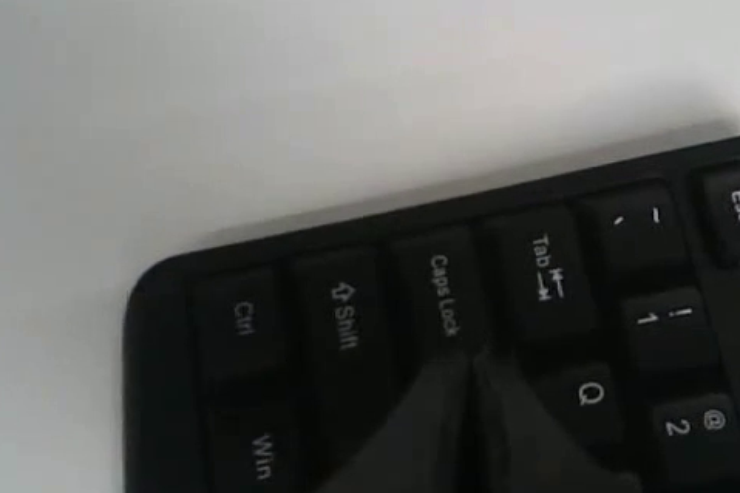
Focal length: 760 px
Q1. Along the approach direction, how far must the gripper still advance to reach the Tab key near x=544, y=268? Spell it out.
A1. three centimetres

Q2. what's the in-plane offset to the Tab key near x=544, y=268 from the tool tip's line
Spell it out.
A2. right one centimetre and up two centimetres

